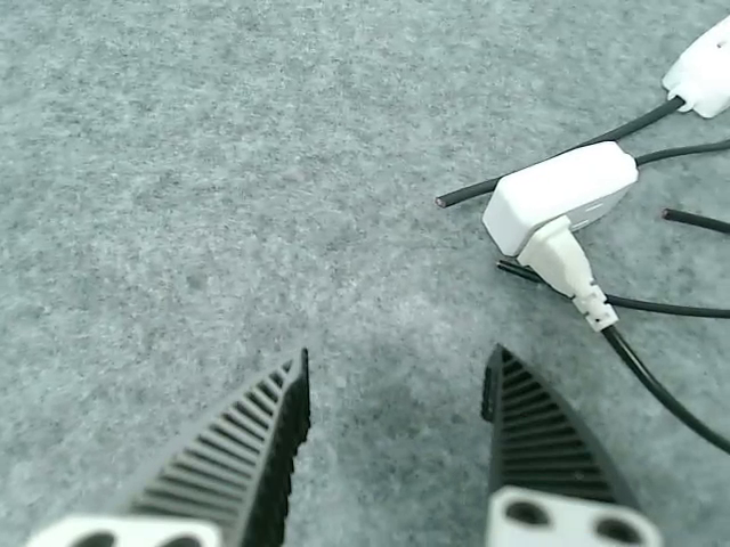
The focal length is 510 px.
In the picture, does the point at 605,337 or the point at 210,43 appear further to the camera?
the point at 210,43

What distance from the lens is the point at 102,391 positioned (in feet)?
0.52

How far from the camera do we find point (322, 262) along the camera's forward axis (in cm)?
17.3

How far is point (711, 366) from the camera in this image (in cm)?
16.6

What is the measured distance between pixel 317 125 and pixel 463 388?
0.347 feet

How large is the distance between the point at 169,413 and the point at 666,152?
19.2cm

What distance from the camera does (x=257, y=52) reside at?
19.7 cm

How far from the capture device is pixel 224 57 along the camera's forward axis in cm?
19.6

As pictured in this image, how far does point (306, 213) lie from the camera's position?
17.8cm

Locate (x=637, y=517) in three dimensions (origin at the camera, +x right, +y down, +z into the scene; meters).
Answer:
(0.038, 0.034, 0.072)

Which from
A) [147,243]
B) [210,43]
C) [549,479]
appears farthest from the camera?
[210,43]

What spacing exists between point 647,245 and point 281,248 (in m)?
0.13

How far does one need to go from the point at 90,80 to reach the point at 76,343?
9.9cm

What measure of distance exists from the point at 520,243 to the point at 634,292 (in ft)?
0.15

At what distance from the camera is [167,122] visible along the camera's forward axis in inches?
7.37

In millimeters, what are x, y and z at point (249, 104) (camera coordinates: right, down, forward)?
(-42, -64, 190)

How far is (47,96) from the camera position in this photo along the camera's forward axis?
189 millimetres

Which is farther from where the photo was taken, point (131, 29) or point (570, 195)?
point (131, 29)

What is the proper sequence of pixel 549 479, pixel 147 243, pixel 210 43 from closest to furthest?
pixel 549 479 < pixel 147 243 < pixel 210 43

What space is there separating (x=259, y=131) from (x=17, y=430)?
0.12 m

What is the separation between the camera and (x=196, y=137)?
7.31 inches

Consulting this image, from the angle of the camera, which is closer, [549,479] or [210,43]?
[549,479]

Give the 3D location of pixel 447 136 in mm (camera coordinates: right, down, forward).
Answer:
(31, -51, 188)
